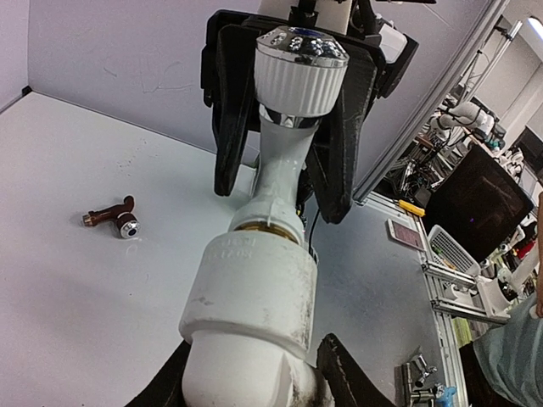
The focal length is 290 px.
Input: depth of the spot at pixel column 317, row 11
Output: Approximately 12.9 cm.
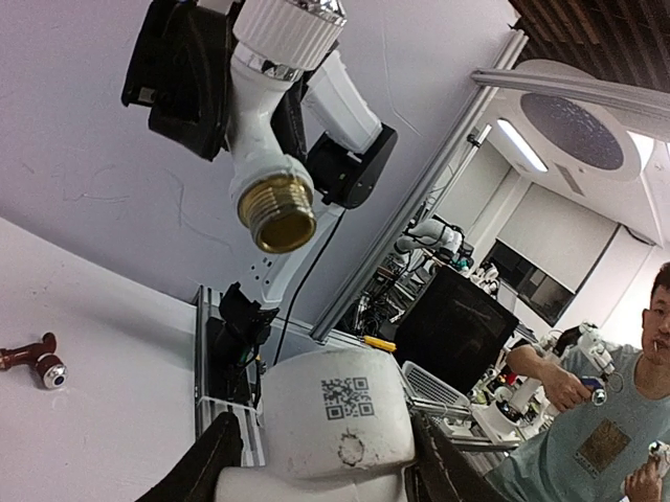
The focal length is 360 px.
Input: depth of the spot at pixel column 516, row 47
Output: Approximately 64.8 cm.
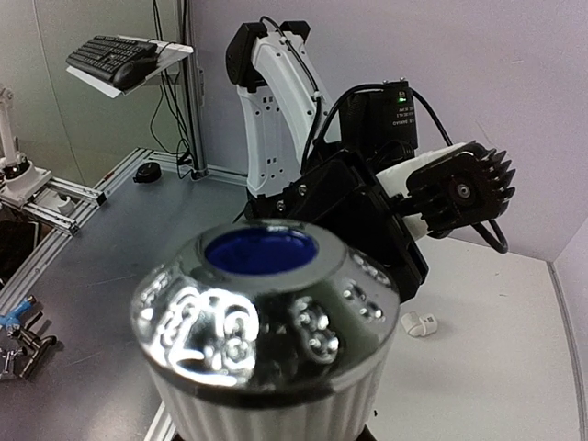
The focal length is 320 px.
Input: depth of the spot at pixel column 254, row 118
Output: Approximately 47.2 cm.
